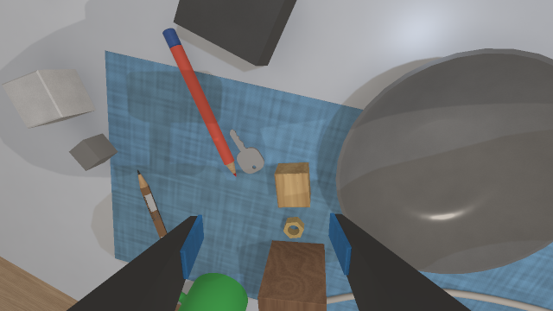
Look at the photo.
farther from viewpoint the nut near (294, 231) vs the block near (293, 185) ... the nut
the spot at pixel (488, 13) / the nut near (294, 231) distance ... 0.247 metres
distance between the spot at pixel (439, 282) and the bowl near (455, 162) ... 0.140 metres
